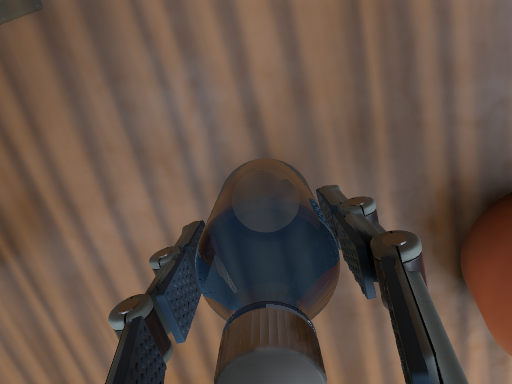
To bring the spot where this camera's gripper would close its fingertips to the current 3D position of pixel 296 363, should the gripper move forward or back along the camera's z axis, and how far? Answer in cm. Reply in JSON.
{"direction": "back", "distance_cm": 8.7}

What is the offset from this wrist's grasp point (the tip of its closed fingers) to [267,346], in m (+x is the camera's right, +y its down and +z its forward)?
(-0.002, 0.016, -0.088)

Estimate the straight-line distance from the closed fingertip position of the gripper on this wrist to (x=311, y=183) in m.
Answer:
0.08

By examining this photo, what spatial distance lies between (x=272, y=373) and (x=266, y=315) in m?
0.01

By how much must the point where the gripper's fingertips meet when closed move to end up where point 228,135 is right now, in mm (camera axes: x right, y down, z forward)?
(-25, -65, 54)

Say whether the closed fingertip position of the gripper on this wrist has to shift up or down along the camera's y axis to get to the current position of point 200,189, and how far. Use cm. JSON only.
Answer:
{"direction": "up", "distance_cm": 2.6}

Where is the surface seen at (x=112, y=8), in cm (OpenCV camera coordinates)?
(-9.3, -11.9, 19.9)

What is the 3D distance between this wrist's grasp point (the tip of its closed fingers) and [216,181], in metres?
0.08

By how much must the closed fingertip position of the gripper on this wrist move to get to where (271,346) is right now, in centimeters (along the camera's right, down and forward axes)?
(0.0, 1.6, -8.8)

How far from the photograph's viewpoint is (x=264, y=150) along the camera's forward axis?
0.23 m

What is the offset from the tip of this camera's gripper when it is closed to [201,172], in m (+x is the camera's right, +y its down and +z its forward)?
(-0.046, -0.039, 0.063)

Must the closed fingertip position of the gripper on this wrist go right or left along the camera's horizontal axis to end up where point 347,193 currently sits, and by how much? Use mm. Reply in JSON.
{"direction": "right", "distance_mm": 65}

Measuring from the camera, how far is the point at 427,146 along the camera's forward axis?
222 mm

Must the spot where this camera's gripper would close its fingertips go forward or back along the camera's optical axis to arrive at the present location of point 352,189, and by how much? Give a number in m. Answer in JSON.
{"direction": "forward", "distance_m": 0.064}

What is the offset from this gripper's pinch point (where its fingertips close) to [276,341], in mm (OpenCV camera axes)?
(1, 16, -86)

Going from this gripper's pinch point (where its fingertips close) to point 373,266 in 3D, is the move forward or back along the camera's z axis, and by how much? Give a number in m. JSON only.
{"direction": "back", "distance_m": 0.047}

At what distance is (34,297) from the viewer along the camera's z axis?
269 mm

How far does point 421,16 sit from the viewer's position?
197 millimetres

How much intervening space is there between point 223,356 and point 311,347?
2.5 cm
